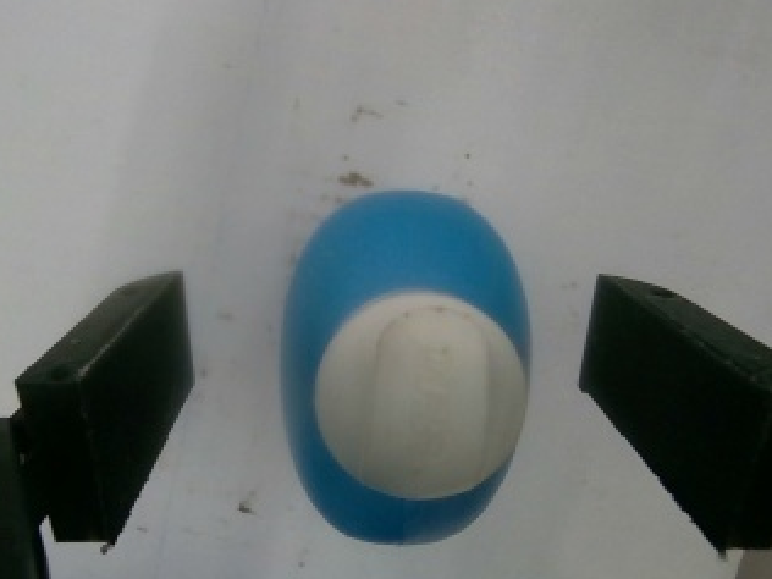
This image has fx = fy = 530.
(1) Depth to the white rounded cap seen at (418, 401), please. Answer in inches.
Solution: ~2.9 in.
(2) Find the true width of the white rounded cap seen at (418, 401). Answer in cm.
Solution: ~3.3 cm.
